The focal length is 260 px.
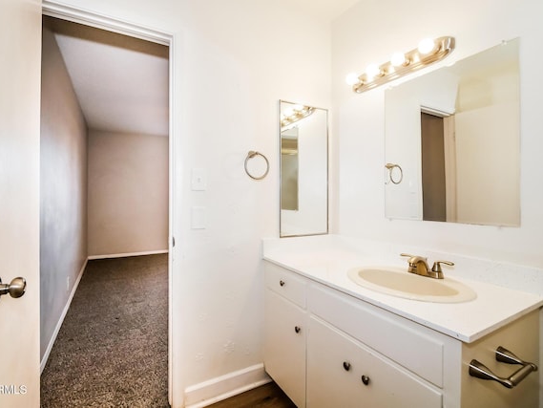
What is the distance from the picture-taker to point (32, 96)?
105 centimetres

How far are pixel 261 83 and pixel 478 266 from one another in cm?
153

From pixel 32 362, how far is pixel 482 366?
63.7 inches

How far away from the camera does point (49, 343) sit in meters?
1.90

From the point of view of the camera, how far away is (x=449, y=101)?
52.2 inches

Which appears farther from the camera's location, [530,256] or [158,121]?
[158,121]

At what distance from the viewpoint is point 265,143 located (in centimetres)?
169

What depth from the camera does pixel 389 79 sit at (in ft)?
5.16

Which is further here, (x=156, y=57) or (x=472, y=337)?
(x=156, y=57)

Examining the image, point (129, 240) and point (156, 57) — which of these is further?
point (129, 240)

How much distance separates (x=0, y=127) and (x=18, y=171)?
22 cm

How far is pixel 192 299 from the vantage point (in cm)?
147

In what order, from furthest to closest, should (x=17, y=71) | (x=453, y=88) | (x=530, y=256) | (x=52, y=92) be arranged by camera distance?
(x=52, y=92)
(x=453, y=88)
(x=530, y=256)
(x=17, y=71)

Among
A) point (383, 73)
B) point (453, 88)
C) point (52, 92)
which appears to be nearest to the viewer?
point (453, 88)

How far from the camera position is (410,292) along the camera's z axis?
1310 millimetres

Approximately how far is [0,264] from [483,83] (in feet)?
6.37

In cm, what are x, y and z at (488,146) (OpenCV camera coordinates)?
(97, -26, 119)

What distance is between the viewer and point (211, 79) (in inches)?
59.1

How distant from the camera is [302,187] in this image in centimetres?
184

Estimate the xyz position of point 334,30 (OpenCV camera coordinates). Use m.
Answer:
(0.46, -1.29, 1.93)

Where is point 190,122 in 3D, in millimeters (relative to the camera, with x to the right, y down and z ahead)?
(-459, -458, 1444)

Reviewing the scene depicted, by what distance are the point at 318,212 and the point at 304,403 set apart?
3.70 feet

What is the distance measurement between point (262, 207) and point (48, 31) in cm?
202
